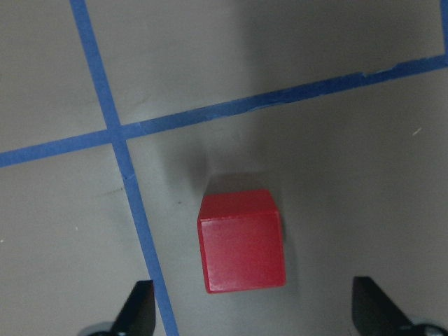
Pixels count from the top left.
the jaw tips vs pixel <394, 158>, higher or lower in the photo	Lower.
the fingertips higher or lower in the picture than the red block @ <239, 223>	Lower.
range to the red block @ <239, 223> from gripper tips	39 mm.
